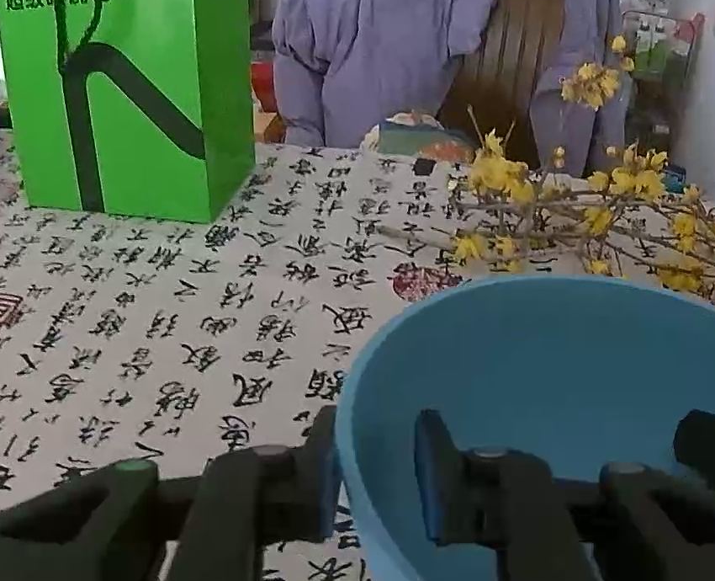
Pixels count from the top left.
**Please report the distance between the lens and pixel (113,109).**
~423 mm

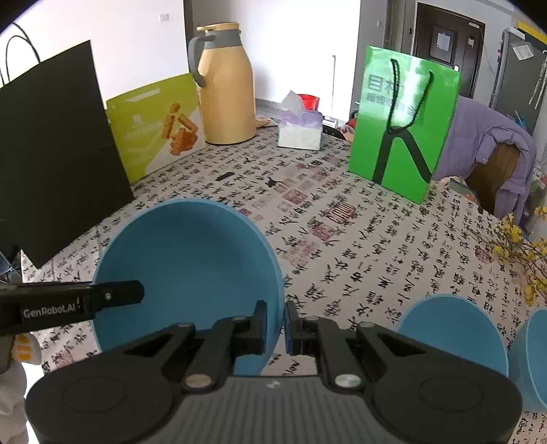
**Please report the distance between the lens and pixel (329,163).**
~555 mm

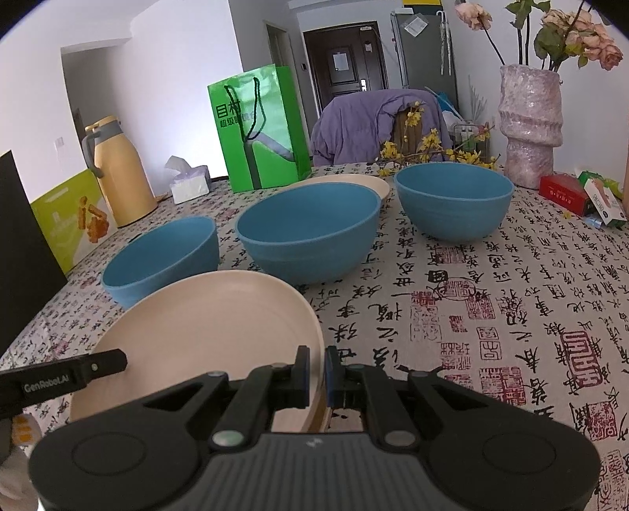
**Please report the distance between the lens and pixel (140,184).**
~690 mm

